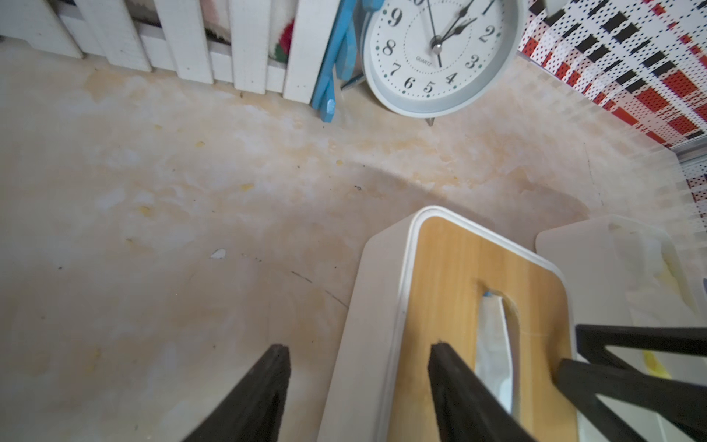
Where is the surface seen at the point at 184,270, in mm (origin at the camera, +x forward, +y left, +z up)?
(130, 91, -25)

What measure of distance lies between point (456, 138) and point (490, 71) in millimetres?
74

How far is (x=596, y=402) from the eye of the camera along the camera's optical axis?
4.69 inches

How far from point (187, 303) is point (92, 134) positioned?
97 mm

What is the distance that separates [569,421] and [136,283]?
22.9 cm

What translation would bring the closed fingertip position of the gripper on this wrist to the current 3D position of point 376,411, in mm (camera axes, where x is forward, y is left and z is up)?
(-1, -7, -18)

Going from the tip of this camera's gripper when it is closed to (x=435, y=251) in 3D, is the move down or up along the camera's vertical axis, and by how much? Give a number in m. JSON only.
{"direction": "up", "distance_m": 0.035}

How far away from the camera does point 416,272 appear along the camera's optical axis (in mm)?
114

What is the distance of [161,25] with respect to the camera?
0.134 metres

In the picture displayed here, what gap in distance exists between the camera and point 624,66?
1.357ft

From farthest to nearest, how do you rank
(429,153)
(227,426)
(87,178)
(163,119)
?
(429,153), (163,119), (87,178), (227,426)

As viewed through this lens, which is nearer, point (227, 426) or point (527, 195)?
point (227, 426)

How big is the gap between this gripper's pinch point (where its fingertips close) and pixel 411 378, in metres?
0.024

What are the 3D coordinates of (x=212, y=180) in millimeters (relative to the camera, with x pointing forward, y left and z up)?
(147, 86, 21)

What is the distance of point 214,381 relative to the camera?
0.404 feet

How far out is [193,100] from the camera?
0.510 feet

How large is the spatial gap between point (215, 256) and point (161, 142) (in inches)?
2.73

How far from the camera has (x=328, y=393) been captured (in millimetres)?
142

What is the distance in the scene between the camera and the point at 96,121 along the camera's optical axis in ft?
0.434

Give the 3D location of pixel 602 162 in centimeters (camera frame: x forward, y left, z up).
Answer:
(36.8, -36.4, 7.7)

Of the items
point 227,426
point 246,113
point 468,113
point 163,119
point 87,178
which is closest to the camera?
point 227,426

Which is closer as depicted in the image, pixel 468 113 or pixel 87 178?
pixel 87 178

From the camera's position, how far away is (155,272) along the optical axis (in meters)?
0.125

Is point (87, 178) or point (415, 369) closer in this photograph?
point (415, 369)

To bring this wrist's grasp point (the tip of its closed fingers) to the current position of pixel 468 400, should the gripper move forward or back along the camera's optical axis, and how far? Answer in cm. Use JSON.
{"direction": "back", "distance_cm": 2.8}

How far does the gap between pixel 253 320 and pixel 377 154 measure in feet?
0.464

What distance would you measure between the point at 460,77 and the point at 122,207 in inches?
8.96
